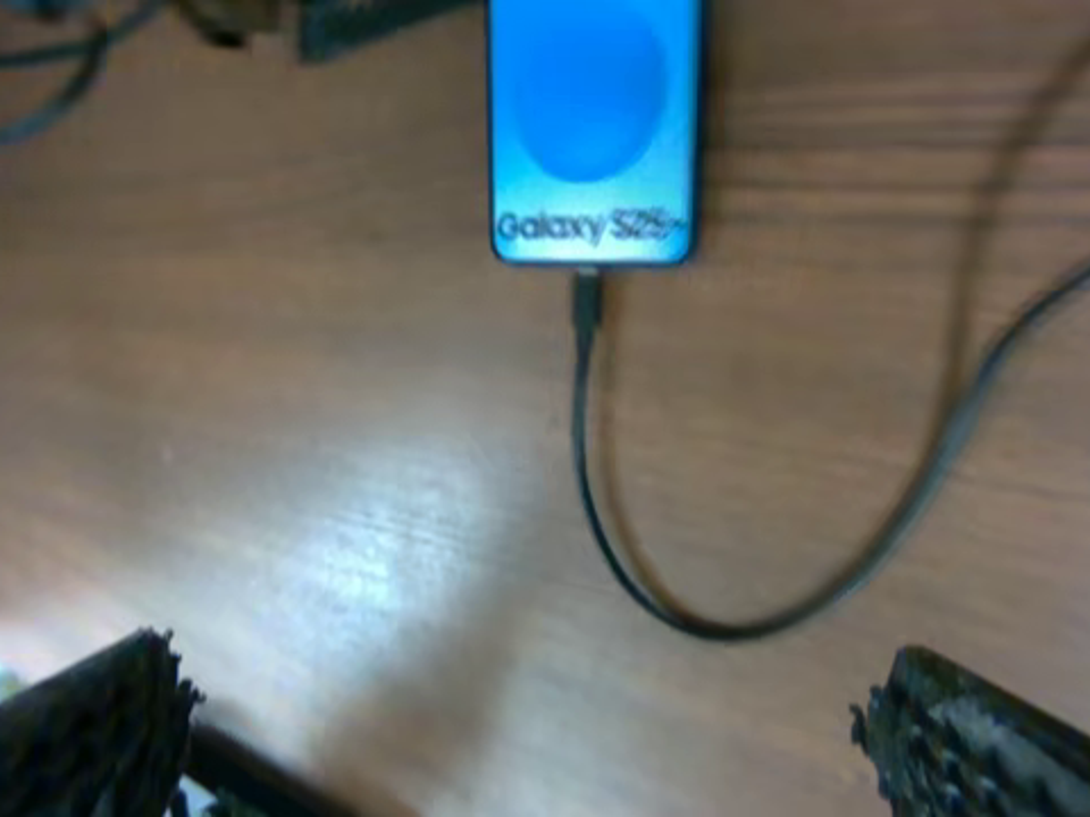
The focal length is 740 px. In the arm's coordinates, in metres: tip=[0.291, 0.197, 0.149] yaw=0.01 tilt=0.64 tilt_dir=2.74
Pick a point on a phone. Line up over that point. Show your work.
Phone: at (596, 60)
Spot straight below the gripper: (832, 443)
Error right in the picture ≈ -0.068 m
Error up in the picture ≈ 0.113 m
Picture right, in the arm's axes = (cos(yaw), sin(yaw)) = (cos(0.01), sin(0.01)) = (1.000, 0.010)
Picture up, in the arm's axes = (-sin(yaw), cos(yaw)) = (-0.010, 1.000)
Move = error right * picture right + error up * picture up = -0.068 * (1.000, 0.010) + 0.113 * (-0.010, 1.000) = (-0.069, 0.112) m
New position = tip + move = (0.291, 0.197) + (-0.069, 0.112) = (0.222, 0.309) m
Distance to move = sqrt((-0.069)^2 + 0.112^2) = 0.132 m
Lined up to begin with (within 0.02 m)? 0.132 >= 0.02, so no
